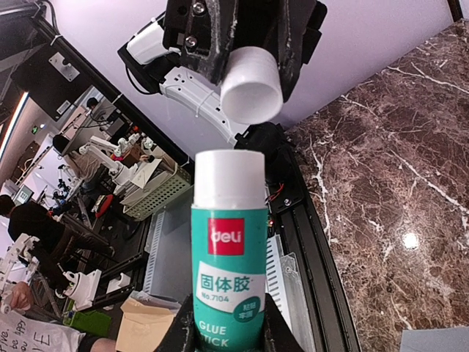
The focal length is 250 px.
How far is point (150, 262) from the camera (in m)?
0.671
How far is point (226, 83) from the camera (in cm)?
8.6
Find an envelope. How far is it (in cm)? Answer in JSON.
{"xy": [145, 324], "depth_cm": 48.9}
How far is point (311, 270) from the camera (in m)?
0.362
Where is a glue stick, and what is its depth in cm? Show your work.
Pixel: (229, 207)
Endpoints: (192, 250), (265, 250)
Size in pixels = 265 - 192 = 73 px
True size ~ 2.1 cm
Distance from the camera = focal length * true size / size in pixels = 250 * 2.1 / 73 = 7.2 cm
